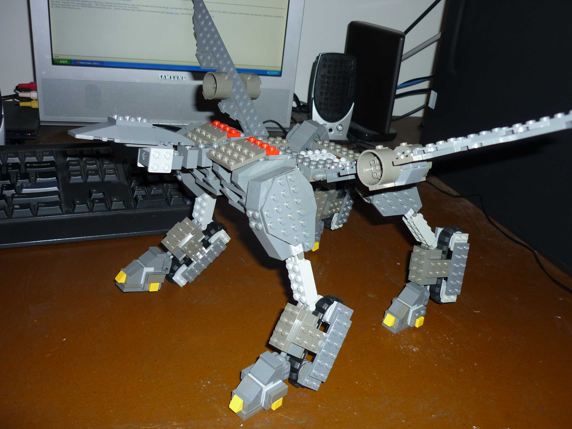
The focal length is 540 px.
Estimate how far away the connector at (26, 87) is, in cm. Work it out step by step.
Edge pixels: (15, 87), (36, 86)
Real size ≈ 3.5 cm
Size in pixels = √((36 - 15)² + (87 - 86)²) = 21 px
Depth = focal length × real size / size in pixels = 540 × 3.5 / 21 = 90.0 cm
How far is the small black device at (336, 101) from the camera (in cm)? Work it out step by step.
Edge pixels: (337, 53), (330, 139)
Real size ≈ 16.2 cm
Size in pixels = √((337 - 330)² + (139 - 53)²) = 86 px
Depth = focal length × real size / size in pixels = 540 × 16.2 / 86 = 101.7 cm
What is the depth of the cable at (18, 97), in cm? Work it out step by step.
Edge pixels: (2, 97), (30, 97)
Real size ≈ 4.8 cm
Size in pixels = 30 - 2 = 28 px
Depth = focal length × real size / size in pixels = 540 × 4.8 / 28 = 92.6 cm
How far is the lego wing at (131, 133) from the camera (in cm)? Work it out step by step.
Edge pixels: (69, 130), (194, 144)
Real size ≈ 7.9 cm
Size in pixels = √((194 - 69)² + (144 - 130)²) = 126 px
Depth = focal length × real size / size in pixels = 540 × 7.9 / 126 = 33.9 cm
